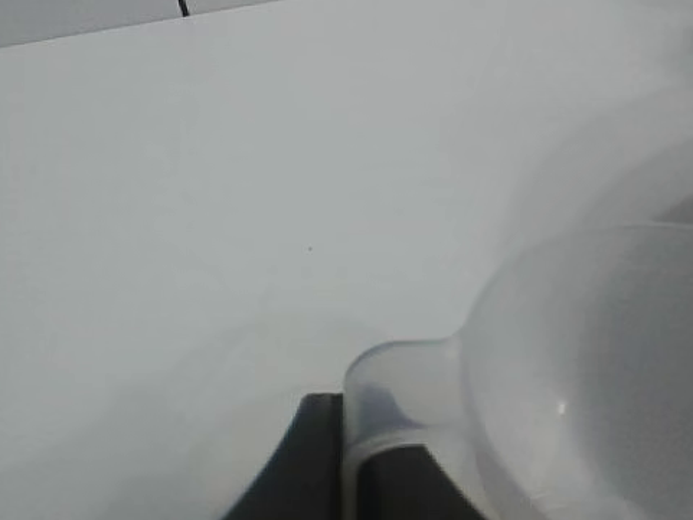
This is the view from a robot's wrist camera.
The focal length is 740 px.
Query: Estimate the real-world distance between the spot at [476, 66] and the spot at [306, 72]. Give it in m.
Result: 0.078 m.
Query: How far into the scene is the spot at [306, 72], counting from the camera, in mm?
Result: 347 mm.
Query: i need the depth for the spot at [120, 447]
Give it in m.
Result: 0.218 m.
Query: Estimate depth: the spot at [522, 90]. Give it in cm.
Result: 31.9 cm.
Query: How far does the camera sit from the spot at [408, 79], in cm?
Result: 33.4 cm.
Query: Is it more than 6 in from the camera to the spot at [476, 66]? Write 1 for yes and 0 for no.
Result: 1
